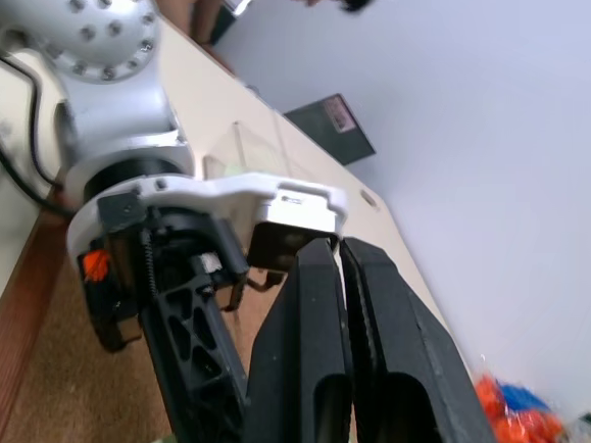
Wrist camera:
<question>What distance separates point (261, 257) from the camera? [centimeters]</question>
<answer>18.7cm or so.</answer>
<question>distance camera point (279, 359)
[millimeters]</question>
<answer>I'd estimate 65mm.</answer>
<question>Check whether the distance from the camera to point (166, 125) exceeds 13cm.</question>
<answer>Yep</answer>
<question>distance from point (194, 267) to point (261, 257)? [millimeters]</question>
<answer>I get 41mm.</answer>
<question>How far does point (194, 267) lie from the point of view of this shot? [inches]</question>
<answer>That's 6.0in.</answer>
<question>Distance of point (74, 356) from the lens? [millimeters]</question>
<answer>Maybe 191mm.</answer>
